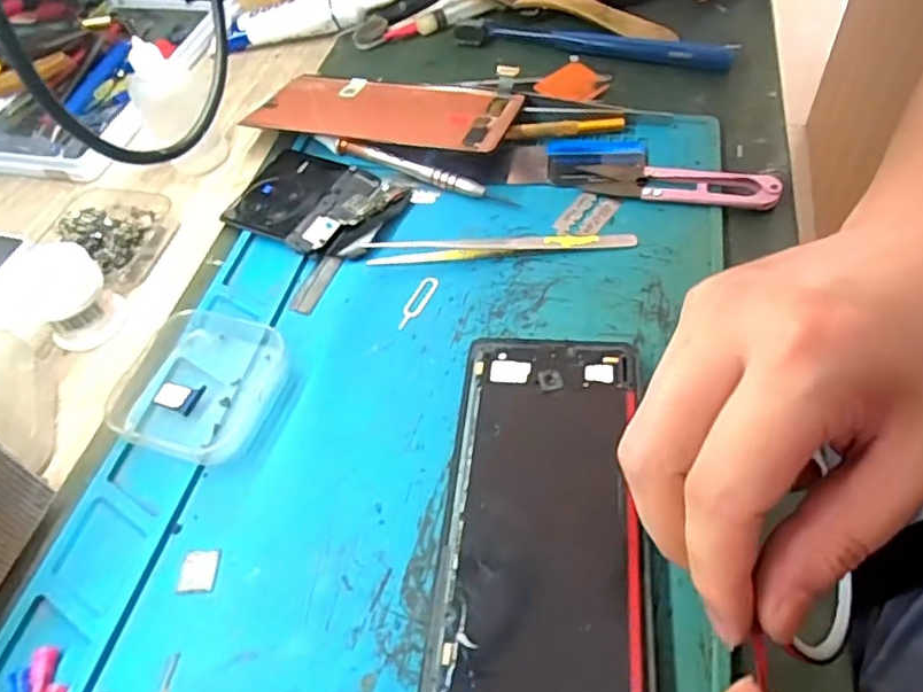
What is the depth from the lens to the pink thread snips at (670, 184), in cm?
36.2
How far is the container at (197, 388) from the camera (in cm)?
29.9
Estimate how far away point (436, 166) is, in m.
0.378
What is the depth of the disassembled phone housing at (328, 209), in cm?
37.5
